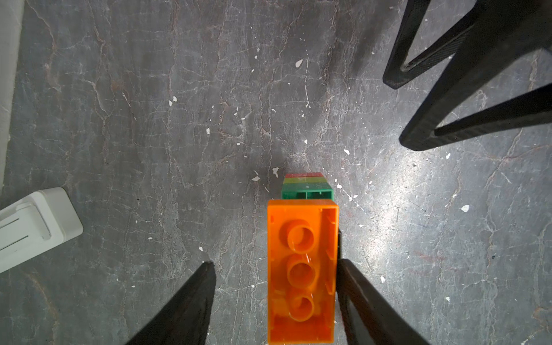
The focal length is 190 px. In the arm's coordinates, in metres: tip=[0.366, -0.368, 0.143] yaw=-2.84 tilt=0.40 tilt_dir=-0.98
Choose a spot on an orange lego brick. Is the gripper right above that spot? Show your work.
Orange lego brick: at (303, 222)
Going straight down, the gripper lands at: (275, 274)
Gap right in the image ≈ 0.013 m
Gap up in the image ≈ 0.026 m
Image right, in the arm's axes = (cos(yaw), sin(yaw)) = (cos(-2.84), sin(-2.84)) = (-0.955, -0.297)
Image up, in the arm's axes = (-sin(yaw), cos(yaw)) = (0.297, -0.955)
Move = gap right × image right + gap up × image up = 0.013 × (-0.955, -0.297) + 0.026 × (0.297, -0.955) = (-0.005, -0.029) m
New position = tip + move = (0.366, -0.368) + (-0.005, -0.029) = (0.361, -0.397) m
Distance to move = √((-0.005)² + (-0.029)²) = 0.029 m
Lined up (within 0.02 m)? 0.029 ≥ 0.02, so no
